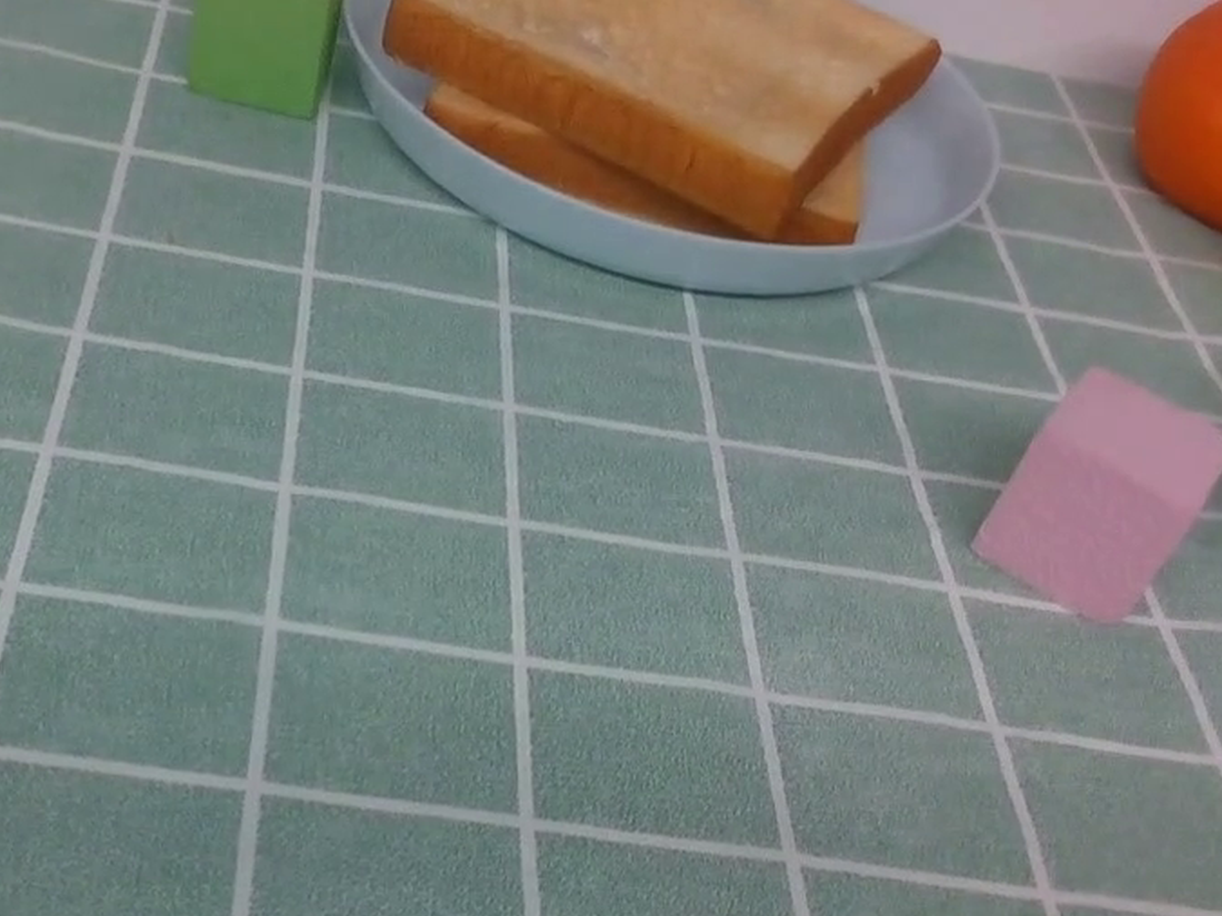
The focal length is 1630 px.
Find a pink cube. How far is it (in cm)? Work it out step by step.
Location: (1099, 487)
Opposite edges: (1046, 594), (1163, 398)
Apparent size = √((1163 - 1046)² + (594 - 398)²) = 228 px
Physical size ≈ 4.8 cm
Distance from the camera = focal length · physical size / apparent size = 1630 · 4.8 / 228 = 34.3 cm
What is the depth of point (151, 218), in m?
0.395
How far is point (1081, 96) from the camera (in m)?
0.552
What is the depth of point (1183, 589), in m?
0.369
